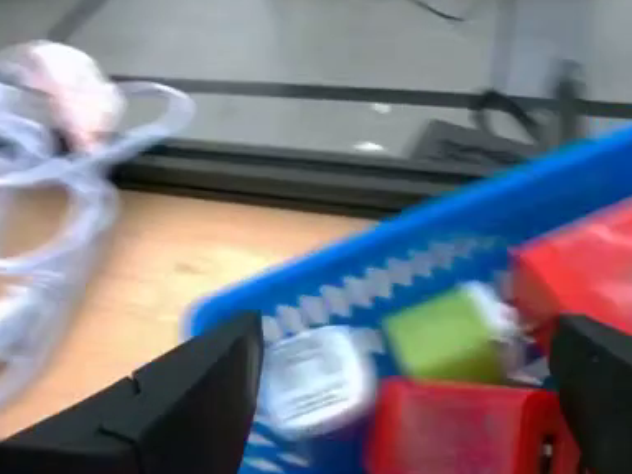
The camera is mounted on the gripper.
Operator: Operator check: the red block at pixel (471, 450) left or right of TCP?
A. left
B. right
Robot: B
